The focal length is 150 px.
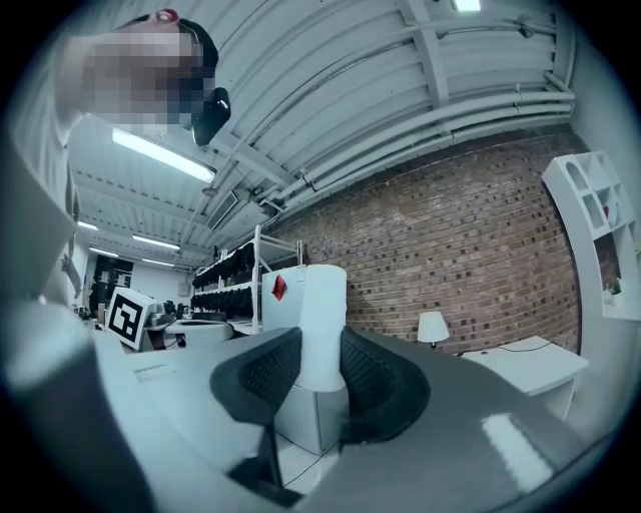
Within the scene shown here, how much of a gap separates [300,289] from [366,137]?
1.655 metres

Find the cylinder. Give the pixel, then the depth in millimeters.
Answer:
(324, 325), 100 millimeters

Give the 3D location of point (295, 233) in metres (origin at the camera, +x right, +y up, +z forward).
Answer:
(-0.367, 0.268, 2.031)

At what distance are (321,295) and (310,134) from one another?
1.772m

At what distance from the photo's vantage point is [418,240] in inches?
43.86

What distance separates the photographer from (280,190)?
1734 millimetres

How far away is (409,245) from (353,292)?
0.645 m

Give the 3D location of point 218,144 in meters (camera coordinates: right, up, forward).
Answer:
(-1.014, 1.061, 1.111)

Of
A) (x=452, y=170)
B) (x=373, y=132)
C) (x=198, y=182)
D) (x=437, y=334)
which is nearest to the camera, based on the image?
(x=437, y=334)

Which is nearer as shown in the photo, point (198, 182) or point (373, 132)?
point (373, 132)

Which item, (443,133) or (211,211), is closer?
(443,133)

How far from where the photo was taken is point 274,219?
7.218 feet

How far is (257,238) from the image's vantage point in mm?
1338

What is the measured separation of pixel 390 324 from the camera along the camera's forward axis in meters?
1.118

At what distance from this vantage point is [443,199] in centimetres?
102.4

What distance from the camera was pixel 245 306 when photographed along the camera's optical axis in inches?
44.60

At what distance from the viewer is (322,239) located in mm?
1733

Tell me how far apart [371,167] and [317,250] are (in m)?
1.045
